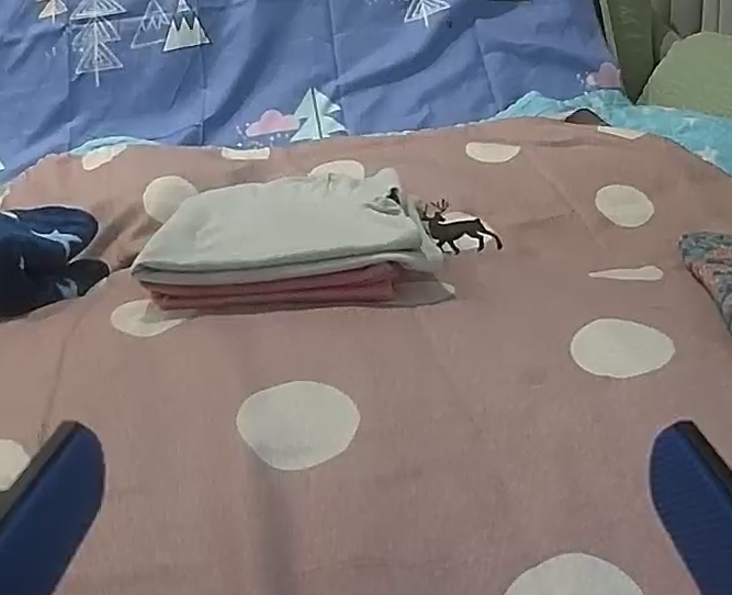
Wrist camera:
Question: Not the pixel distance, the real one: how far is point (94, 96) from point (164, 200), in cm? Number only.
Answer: 46.4

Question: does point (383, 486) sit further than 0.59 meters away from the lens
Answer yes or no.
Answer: no

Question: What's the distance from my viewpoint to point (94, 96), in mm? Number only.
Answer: 1064

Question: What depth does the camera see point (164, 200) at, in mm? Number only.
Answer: 742

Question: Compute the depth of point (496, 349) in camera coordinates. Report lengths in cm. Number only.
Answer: 41.8

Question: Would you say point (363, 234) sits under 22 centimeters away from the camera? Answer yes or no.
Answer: no

